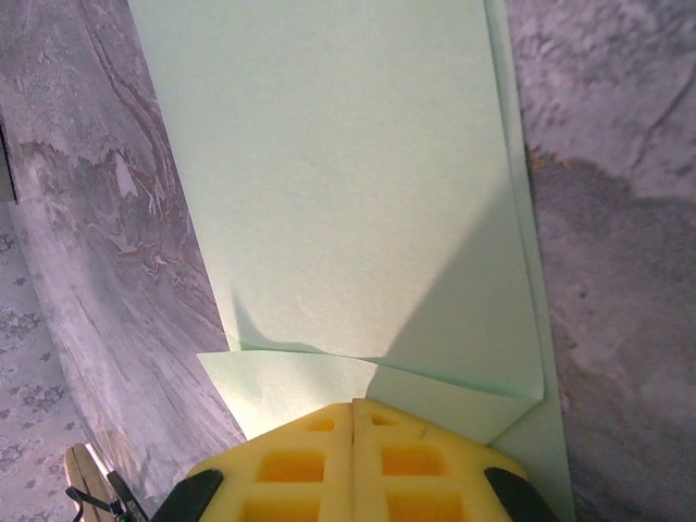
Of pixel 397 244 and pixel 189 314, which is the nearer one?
pixel 397 244

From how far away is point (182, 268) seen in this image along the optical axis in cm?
15.0

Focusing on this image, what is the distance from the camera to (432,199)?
0.065 meters

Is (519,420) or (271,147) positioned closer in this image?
(519,420)

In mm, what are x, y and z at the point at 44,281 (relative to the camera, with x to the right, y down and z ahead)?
(-345, 22, 475)

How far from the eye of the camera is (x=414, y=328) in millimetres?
75

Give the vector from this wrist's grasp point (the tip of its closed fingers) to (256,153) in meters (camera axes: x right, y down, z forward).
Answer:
(-0.022, -0.060, 0.003)

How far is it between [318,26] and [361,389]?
0.071 metres

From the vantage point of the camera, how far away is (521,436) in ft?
0.213

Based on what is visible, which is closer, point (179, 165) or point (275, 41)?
point (275, 41)

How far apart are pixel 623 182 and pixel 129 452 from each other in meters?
0.422

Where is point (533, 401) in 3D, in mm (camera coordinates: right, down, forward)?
(27, 20, 62)

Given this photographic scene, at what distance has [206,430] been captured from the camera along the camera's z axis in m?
0.183

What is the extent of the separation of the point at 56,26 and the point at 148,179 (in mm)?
96

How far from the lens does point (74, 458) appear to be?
56.7 centimetres

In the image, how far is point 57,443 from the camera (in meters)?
0.623

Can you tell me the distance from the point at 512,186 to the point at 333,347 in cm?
5.5

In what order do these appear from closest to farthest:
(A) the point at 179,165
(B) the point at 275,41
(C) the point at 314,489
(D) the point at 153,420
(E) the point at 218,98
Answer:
(C) the point at 314,489
(B) the point at 275,41
(E) the point at 218,98
(A) the point at 179,165
(D) the point at 153,420

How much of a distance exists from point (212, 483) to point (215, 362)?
0.090 m

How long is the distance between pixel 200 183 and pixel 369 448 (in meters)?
0.087

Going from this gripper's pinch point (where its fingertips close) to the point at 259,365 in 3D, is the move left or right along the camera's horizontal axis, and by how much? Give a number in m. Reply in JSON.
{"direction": "left", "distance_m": 0.027}

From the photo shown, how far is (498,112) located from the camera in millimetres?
54

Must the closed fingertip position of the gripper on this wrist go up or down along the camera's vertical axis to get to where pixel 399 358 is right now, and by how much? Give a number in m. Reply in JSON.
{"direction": "up", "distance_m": 0.017}

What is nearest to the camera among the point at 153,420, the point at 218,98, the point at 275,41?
the point at 275,41

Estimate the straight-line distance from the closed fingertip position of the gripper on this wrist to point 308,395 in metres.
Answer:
0.018

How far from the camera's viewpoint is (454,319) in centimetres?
6.8

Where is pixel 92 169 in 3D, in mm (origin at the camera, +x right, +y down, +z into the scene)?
(-122, -44, 200)
